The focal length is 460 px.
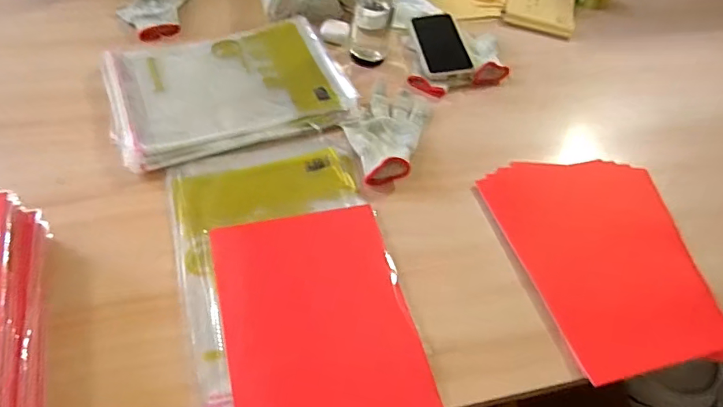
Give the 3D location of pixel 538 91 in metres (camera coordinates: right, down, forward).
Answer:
(0.299, -0.189, 0.830)

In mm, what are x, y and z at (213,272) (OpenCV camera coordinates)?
(-175, 82, 530)

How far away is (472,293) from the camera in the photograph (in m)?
0.553

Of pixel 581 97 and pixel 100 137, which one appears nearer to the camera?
pixel 100 137

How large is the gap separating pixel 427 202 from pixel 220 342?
326 millimetres

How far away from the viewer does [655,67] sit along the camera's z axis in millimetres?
889

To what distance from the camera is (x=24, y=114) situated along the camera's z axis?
64.6 centimetres

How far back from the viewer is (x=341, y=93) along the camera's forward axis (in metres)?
0.724

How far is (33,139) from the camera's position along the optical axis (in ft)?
2.037

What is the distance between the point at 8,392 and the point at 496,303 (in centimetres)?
49.6

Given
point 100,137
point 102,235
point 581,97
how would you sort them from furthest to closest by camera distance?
point 581,97
point 100,137
point 102,235

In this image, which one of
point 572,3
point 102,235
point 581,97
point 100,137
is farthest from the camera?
point 572,3

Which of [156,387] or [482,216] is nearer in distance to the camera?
[156,387]

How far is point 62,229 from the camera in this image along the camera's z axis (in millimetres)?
535

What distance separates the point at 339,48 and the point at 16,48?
52.5 centimetres

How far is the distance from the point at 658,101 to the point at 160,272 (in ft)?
2.844

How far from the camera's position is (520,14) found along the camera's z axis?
37.58 inches

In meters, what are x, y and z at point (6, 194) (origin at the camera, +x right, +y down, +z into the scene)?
(-0.380, -0.009, 0.469)

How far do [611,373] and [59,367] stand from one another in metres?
0.591

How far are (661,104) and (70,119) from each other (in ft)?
3.161

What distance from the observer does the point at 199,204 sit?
587 millimetres

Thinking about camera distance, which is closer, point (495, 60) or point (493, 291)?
point (493, 291)

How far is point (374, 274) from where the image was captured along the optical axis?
559mm
